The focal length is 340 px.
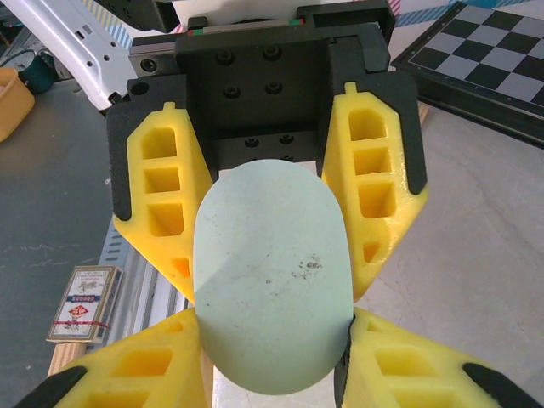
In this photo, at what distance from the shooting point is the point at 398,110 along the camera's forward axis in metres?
0.103

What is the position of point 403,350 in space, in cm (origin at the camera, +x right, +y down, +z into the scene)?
(2.8, 3.0, 6.9)

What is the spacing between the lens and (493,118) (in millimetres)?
419

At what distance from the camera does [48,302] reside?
41.9cm

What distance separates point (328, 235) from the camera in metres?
0.085

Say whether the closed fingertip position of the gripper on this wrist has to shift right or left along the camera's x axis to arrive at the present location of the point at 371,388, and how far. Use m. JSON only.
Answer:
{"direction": "right", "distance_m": 0.016}

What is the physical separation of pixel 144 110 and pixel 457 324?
1.106 feet

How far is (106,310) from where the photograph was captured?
15.08 inches

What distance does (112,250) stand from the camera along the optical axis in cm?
44.4

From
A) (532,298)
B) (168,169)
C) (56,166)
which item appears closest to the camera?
(168,169)

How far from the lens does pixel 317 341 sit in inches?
3.22

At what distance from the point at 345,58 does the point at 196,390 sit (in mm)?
105

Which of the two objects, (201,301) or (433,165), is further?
(433,165)

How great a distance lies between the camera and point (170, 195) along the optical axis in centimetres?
10.2

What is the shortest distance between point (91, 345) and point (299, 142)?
36.4cm

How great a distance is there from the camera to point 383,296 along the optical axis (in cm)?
34.5

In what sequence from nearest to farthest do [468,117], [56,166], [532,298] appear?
[532,298] → [468,117] → [56,166]

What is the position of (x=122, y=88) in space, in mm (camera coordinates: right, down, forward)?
(-155, -125, 355)

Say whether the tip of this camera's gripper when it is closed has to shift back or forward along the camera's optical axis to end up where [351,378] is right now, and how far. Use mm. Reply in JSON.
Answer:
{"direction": "back", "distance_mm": 23}

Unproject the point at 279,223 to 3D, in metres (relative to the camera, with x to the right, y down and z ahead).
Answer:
(0.003, 0.005, 0.086)

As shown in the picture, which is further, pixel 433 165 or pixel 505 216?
pixel 433 165

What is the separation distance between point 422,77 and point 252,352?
47.5 cm

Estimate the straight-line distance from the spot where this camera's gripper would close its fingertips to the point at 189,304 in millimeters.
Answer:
313

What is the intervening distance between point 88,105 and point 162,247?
0.656 metres

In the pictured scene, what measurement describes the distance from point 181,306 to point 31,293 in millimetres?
215

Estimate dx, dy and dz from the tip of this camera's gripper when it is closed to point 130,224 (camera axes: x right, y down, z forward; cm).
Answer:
(-4.3, -2.9, 0.8)
